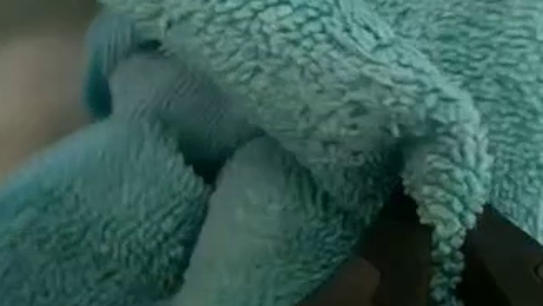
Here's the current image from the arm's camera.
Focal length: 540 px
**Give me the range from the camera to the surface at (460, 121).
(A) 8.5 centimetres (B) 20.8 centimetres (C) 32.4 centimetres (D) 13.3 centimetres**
(A)

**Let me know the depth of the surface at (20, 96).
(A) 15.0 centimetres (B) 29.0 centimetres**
(A)

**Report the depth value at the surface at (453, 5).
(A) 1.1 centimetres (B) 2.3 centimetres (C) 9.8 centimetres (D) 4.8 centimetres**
(C)

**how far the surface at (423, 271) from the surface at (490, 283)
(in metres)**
0.008 metres

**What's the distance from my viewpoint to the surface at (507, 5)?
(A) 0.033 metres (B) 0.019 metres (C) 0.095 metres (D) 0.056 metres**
(C)

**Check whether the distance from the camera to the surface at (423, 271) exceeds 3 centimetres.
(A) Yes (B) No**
(A)

